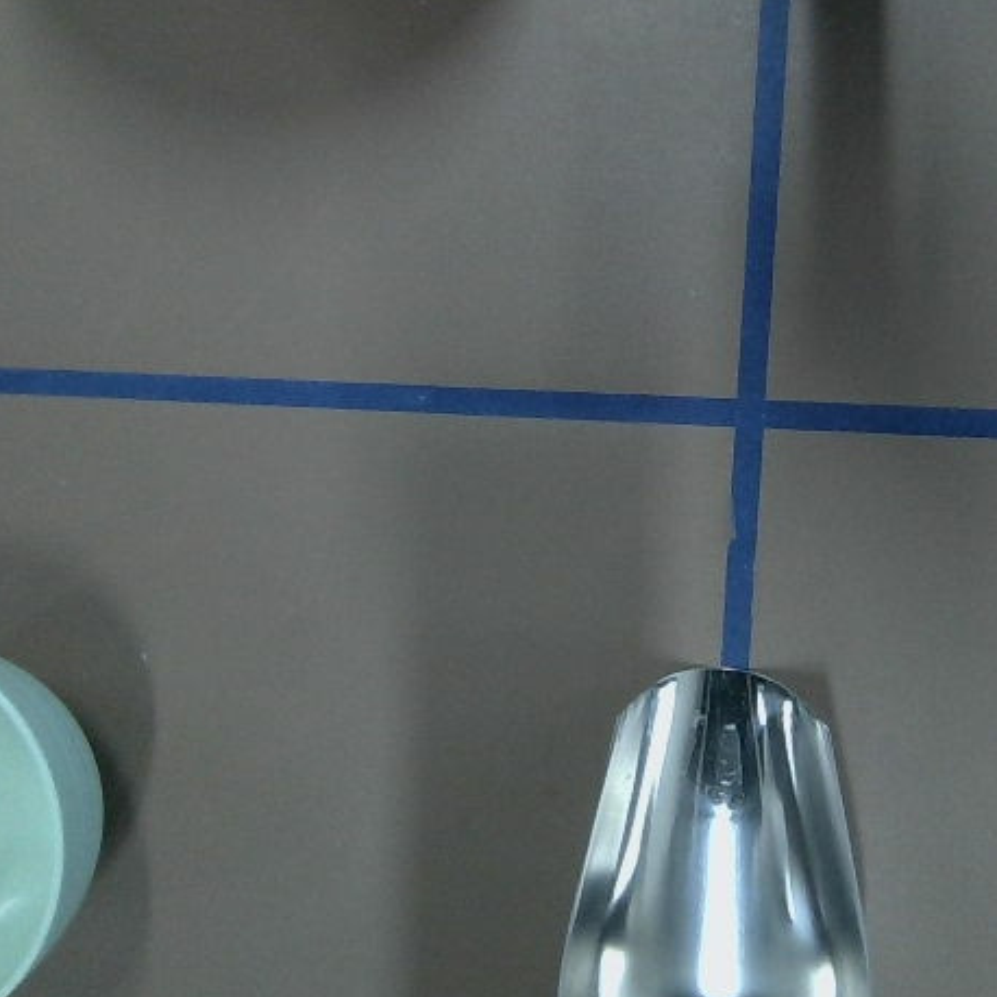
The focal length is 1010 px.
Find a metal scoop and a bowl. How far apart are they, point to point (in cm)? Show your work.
Metal scoop: at (719, 906), depth ~ 32.6 cm
Bowl: at (22, 797), depth ~ 38.3 cm
Gap across the image ~ 26.2 cm
Depth gap = 38.3 - 32.6 = 5.7 cm
Total distance = sqrt(gap across the image**2 + depth gap**2) = sqrt(26.2**2 + 5.7**2) = 26.8 cm
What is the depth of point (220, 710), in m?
0.38
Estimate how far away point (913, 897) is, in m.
0.35
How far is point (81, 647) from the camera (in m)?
0.39
